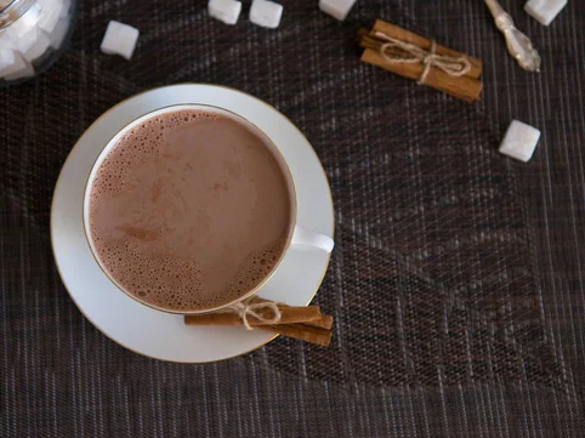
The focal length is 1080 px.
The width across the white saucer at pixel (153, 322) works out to 14.6 centimeters.
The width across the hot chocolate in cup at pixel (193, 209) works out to 12.2 centimeters.
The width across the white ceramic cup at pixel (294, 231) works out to 12.2 centimeters.
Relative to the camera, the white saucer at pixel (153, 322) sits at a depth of 55.9 centimeters.
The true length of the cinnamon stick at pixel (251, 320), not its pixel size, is 6.9 centimeters.
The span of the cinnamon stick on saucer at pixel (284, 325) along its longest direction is 7.5 centimeters.
